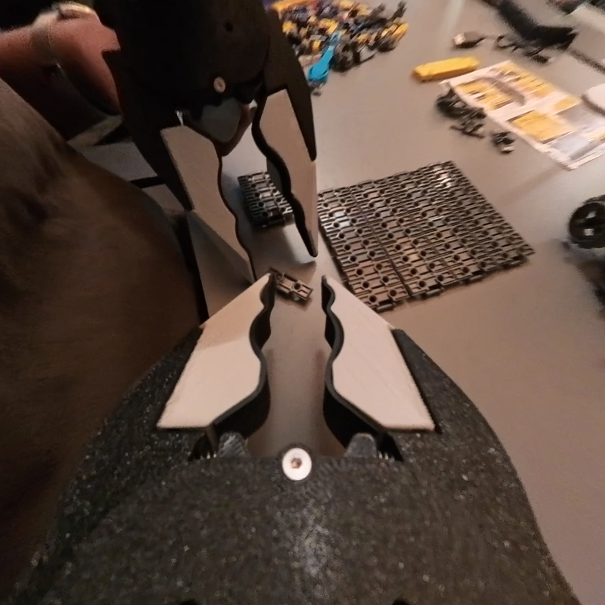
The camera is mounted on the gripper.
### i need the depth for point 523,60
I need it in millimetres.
363 millimetres

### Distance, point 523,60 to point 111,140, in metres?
0.613 metres

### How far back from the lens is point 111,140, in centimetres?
38.4 centimetres

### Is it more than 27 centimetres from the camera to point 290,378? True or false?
False

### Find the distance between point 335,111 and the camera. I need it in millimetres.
299 millimetres

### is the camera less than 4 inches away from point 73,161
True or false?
False

